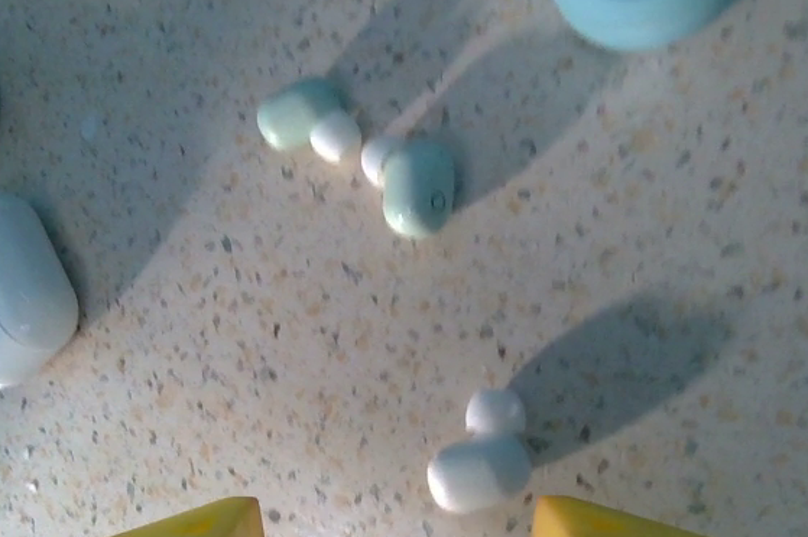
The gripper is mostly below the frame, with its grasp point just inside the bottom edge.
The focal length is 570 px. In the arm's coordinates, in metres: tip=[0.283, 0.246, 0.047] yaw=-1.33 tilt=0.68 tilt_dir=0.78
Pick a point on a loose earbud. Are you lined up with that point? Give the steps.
Loose earbud: at (482, 455)
Going straight down, the gripper lands at: (450, 493)
Offset right in the image ≈ 0.007 m
Offset up in the image ≈ 0.008 m
Image right, in the arm's axes = (cos(yaw), sin(yaw)) = (cos(-1.33), sin(-1.33)) = (0.238, -0.971)
Image up, in the arm's axes = (-sin(yaw), cos(yaw)) = (0.971, 0.238)
Move = offset right · image right + offset up · image up = 0.007 · (0.238, -0.971) + 0.008 · (0.971, 0.238) = (0.009, -0.005) m
New position = tip + move = (0.283, 0.246) + (0.009, -0.005) = (0.292, 0.241) m
Length of the move = √(0.009² + (-0.005)²) = 0.010 m
Lined up (within 0.02 m)? 0.010 < 0.02, so yes
